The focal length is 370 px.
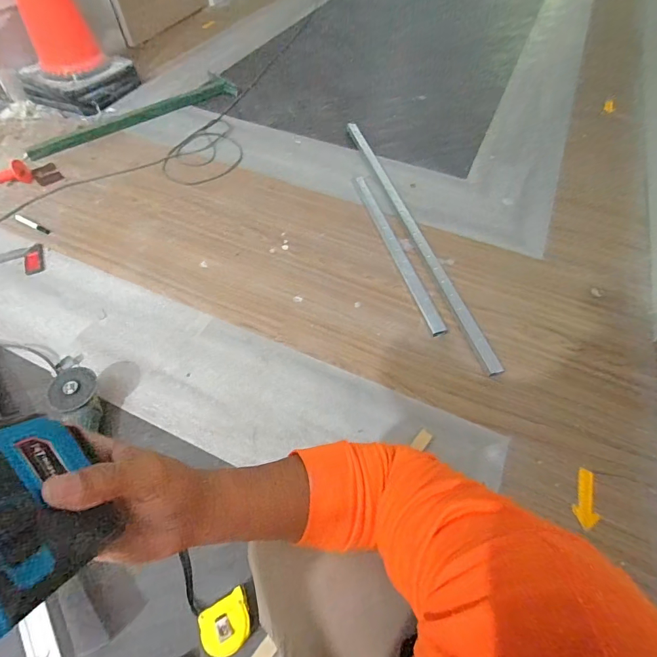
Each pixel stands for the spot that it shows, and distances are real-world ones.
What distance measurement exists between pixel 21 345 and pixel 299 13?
2387 millimetres

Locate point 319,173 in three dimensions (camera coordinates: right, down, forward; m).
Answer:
(-0.033, -0.582, 1.402)

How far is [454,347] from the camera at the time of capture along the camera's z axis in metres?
0.940

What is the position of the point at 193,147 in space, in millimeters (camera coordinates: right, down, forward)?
(-509, -682, 1410)

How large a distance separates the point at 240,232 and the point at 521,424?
0.939m

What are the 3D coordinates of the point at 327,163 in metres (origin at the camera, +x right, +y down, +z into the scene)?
(-0.004, -0.612, 1.386)

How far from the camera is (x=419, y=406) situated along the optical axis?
872mm

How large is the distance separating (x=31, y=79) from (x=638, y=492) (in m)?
2.412

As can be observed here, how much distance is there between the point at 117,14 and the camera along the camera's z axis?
1.756m

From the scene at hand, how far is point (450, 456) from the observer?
842mm

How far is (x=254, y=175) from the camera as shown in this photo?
1.338 metres

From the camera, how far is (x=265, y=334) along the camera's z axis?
0.969m

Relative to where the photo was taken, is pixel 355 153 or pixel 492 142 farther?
pixel 492 142

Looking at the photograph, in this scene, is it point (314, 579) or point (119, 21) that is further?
point (119, 21)

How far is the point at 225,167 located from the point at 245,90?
576 mm

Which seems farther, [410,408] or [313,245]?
[313,245]

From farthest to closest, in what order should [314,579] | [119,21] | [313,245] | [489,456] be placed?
[119,21] > [313,245] > [489,456] > [314,579]

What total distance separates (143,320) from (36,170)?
2.634 feet

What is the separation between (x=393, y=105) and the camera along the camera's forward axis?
167.6 centimetres

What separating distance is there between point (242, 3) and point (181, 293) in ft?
7.158

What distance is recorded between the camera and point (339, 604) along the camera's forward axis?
1.211ft

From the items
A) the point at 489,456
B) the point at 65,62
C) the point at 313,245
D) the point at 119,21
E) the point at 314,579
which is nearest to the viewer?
the point at 314,579

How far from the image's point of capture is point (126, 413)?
84.1 centimetres
